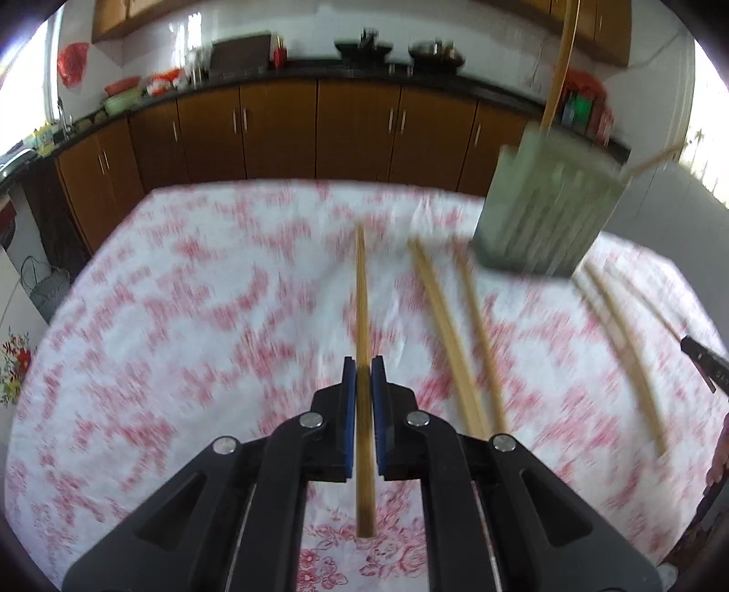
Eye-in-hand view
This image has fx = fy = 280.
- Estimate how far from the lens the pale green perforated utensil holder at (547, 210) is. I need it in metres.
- About 0.190m from the camera.
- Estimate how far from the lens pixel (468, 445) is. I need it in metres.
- About 0.070m from the camera.
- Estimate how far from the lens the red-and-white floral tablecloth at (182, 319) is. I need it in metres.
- About 0.176m from the camera.
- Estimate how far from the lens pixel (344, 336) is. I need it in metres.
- About 0.183m from the camera.
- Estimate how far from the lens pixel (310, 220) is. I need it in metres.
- About 0.272m from the camera.
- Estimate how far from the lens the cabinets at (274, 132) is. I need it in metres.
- About 1.112m from the camera.
